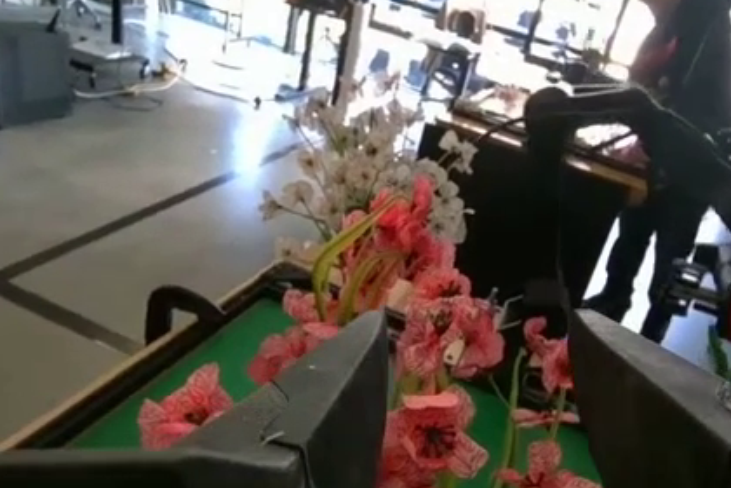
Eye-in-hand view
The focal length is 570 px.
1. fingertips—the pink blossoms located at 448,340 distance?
10.4cm
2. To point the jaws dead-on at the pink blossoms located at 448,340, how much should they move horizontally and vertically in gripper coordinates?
left 0.3cm, down 5.2cm
